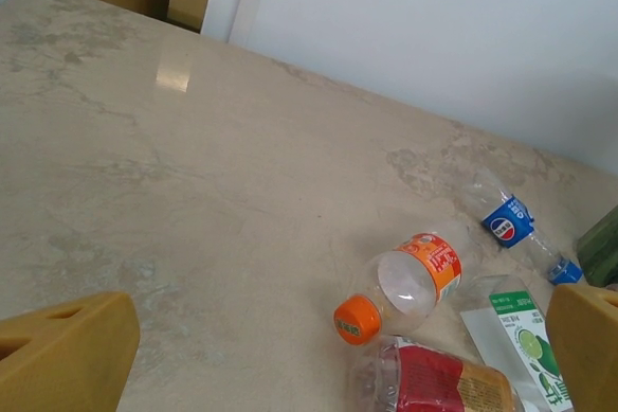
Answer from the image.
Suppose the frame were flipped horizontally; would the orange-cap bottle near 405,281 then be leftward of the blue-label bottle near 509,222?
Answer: no
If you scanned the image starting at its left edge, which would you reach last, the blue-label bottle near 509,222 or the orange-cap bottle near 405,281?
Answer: the blue-label bottle
